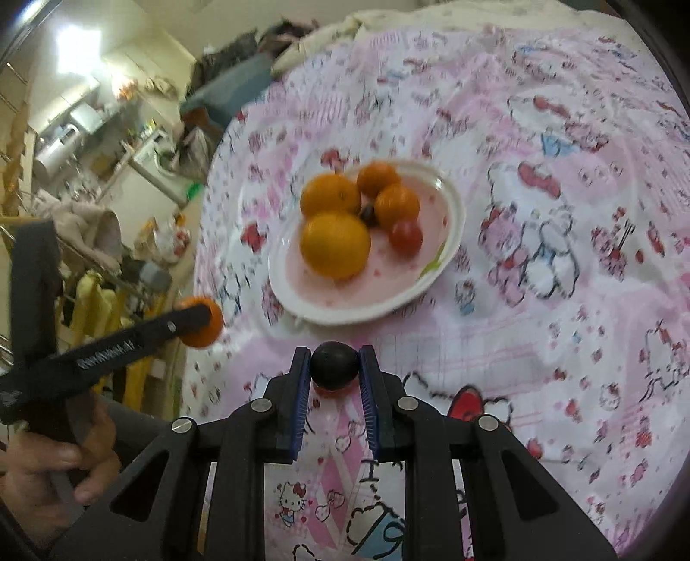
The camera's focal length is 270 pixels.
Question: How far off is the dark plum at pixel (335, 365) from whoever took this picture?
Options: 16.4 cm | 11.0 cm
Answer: 11.0 cm

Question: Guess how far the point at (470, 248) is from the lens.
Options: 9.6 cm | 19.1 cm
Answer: 19.1 cm

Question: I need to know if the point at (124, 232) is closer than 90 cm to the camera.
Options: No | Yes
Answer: No

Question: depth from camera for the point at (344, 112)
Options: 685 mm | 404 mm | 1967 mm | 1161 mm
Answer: 404 mm

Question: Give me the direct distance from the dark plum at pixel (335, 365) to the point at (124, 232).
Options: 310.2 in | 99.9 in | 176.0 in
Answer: 99.9 in

